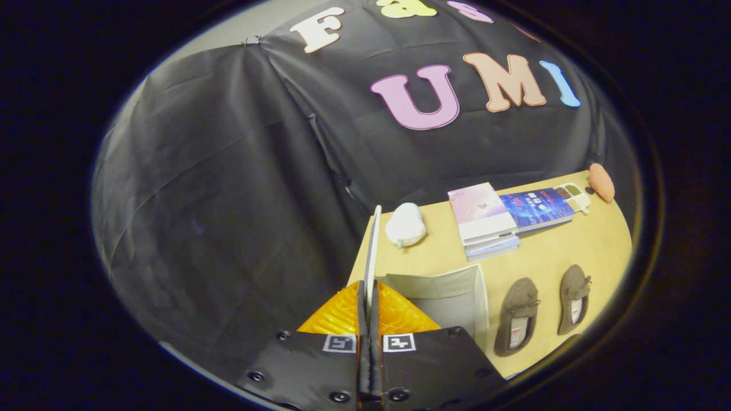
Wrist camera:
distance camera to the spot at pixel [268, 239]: 471 millimeters.
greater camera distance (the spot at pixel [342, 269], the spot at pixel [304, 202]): The spot at pixel [342, 269].
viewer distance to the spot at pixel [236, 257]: 376 millimeters.
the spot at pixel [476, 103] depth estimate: 539 millimeters.
